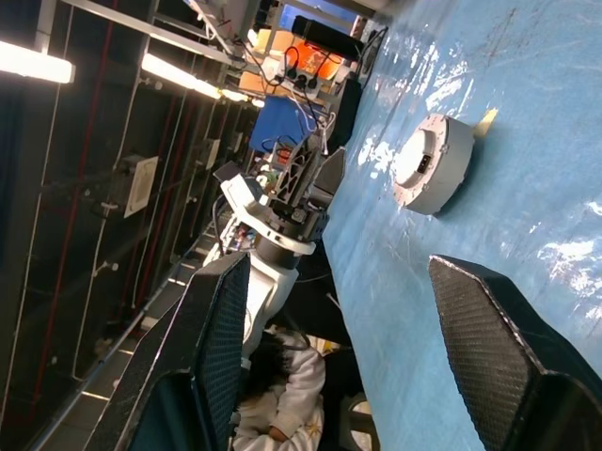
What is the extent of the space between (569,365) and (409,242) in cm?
34.0

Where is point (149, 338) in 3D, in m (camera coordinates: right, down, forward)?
(-0.027, 0.020, 0.068)

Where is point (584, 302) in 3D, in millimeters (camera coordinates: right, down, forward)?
(140, 36, 180)

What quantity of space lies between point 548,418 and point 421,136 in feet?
1.004

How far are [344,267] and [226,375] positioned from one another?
0.511 metres

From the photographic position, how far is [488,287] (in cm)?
7.5

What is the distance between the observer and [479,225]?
28.4cm

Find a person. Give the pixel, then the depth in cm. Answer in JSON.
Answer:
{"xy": [281, 413], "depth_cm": 103.7}

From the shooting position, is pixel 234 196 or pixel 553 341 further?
pixel 234 196

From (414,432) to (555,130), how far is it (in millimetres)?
234

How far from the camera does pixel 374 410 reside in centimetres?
34.2

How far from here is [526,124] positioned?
0.270 meters

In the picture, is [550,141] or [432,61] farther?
[432,61]

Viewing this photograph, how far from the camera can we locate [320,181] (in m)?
0.356

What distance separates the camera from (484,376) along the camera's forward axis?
7.4 centimetres

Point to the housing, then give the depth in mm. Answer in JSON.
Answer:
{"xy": [434, 163], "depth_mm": 314}

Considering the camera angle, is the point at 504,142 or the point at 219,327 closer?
the point at 219,327

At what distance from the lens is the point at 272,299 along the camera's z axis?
1.174 feet

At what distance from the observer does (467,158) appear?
30.7cm
